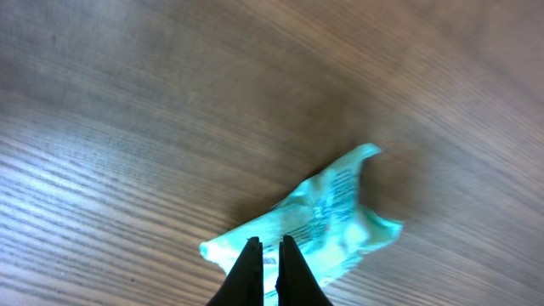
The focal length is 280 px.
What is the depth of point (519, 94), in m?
0.200
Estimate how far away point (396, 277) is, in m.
0.236
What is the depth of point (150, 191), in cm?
17.4
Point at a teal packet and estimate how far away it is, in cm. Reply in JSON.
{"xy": [337, 229], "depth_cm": 15.6}
